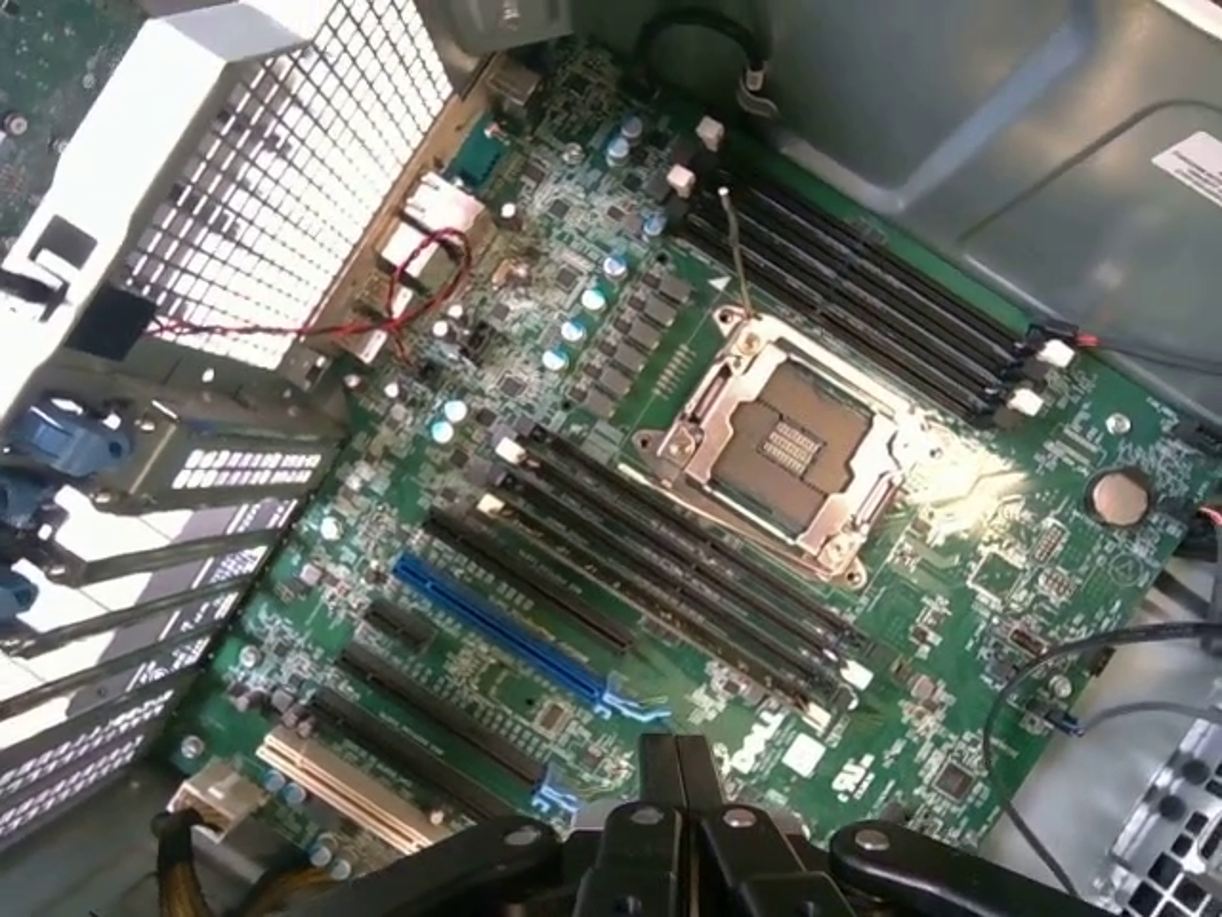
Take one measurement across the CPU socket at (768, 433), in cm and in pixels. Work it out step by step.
Real size ≈ 8.2 cm
Edges: (696, 393), (890, 500)
Apparent size = sqrt((890 - 696)^2 + (500 - 393)^2) = 222 px
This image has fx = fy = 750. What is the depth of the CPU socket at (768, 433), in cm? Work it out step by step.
Distance from the camera = focal length * real size / apparent size = 750 * 8.2 / 222 = 27.7 cm
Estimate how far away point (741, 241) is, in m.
0.281
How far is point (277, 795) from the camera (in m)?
0.286
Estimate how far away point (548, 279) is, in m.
0.285
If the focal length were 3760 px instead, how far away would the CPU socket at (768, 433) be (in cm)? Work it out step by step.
Distance from the camera = focal length * real size / apparent size = 3760 * 8.2 / 222 = 138.9 cm
